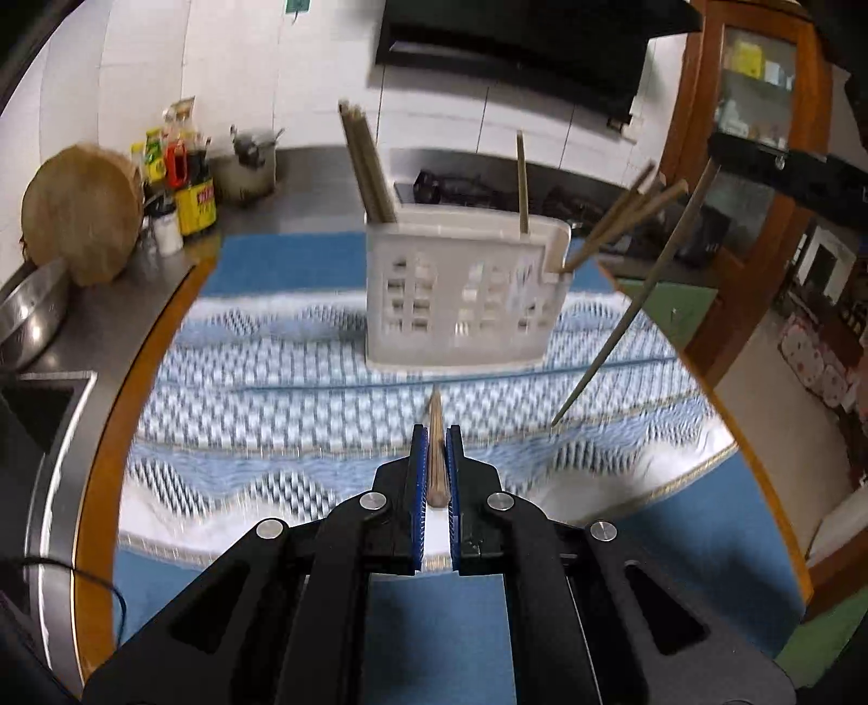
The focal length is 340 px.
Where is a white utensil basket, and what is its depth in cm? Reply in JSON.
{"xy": [461, 304], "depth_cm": 28.4}
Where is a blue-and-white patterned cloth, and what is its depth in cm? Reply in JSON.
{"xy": [272, 380], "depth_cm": 29.2}
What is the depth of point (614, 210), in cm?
23.1
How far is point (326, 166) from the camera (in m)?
0.869
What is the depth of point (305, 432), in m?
0.261
